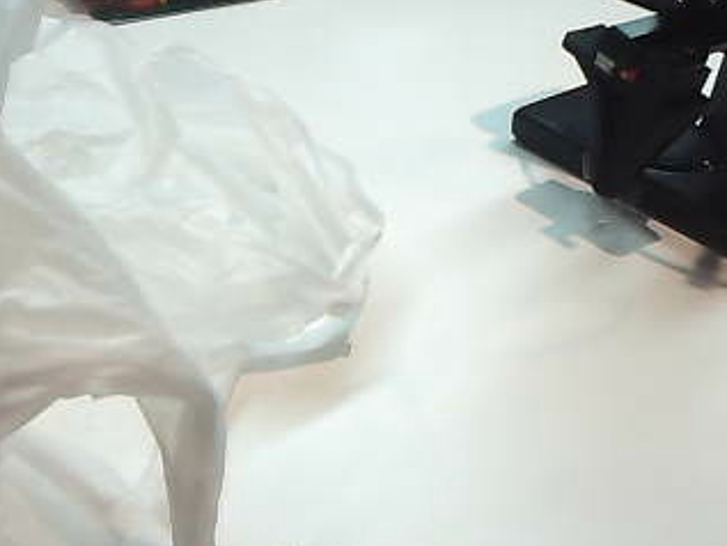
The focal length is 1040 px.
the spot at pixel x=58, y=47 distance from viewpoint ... 429 millimetres
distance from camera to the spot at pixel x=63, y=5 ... 632 millimetres
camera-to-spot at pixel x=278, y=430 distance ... 340 millimetres
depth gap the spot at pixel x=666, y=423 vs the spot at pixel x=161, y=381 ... 132 millimetres
